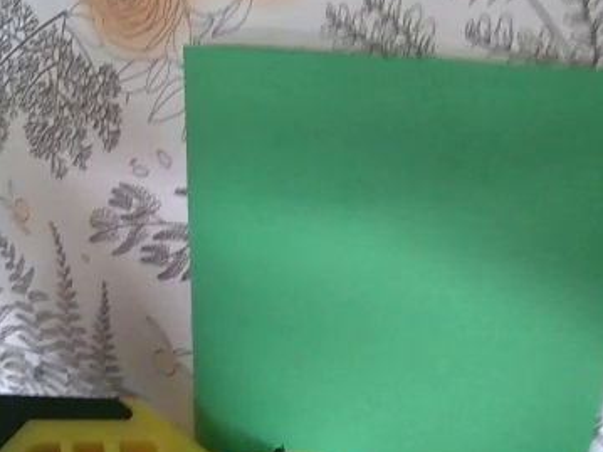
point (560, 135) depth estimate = 4.4 inches
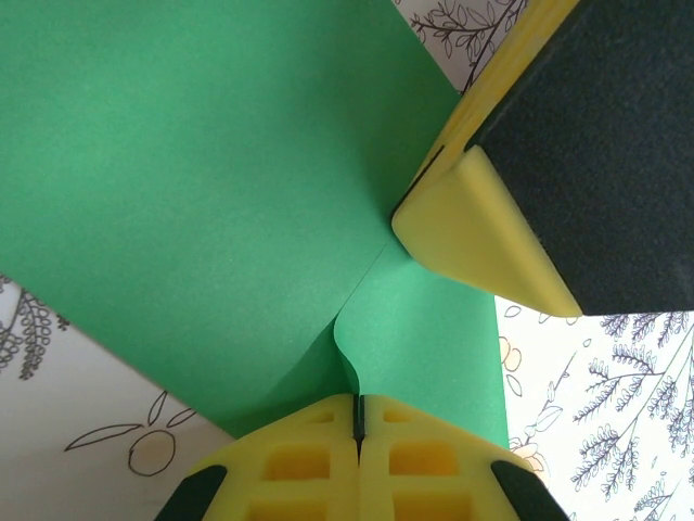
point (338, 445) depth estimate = 2.7 inches
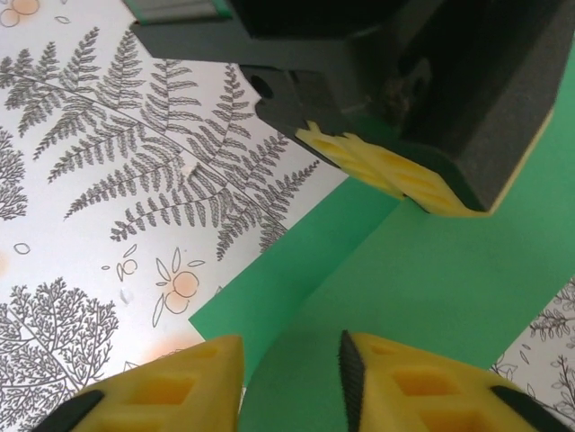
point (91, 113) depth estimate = 6.2 inches
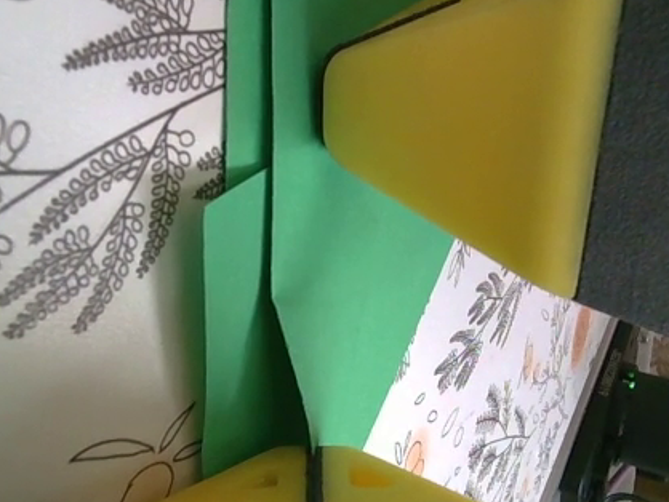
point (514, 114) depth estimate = 2.7 inches
